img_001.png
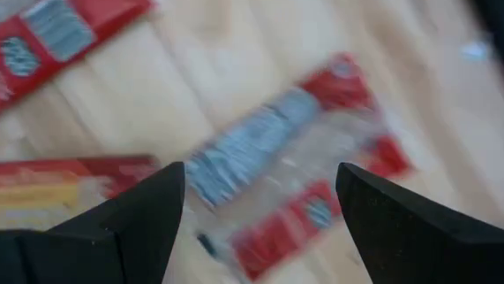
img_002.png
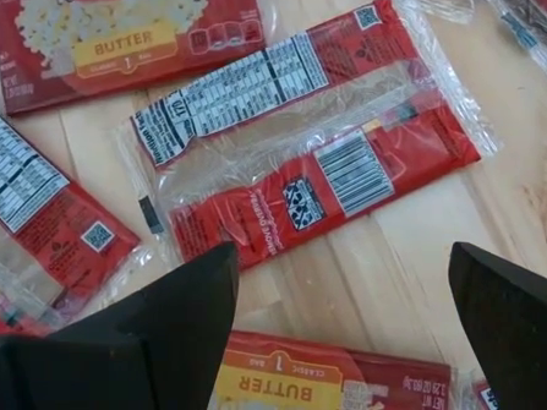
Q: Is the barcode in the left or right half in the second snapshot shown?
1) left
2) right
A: 2
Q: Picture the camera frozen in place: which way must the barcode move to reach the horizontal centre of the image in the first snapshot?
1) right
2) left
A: 1
